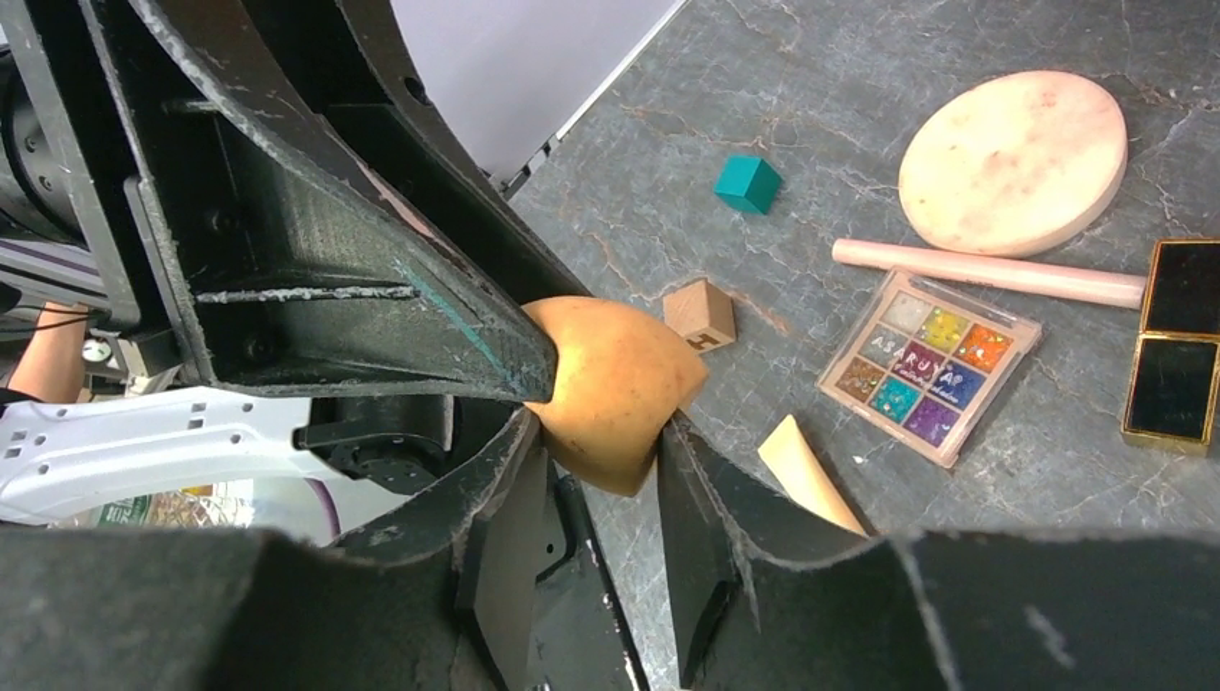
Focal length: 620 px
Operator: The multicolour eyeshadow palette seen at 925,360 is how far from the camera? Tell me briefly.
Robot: Roughly 0.28m.
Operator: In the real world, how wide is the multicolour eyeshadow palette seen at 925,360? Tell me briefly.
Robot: roughly 0.07m
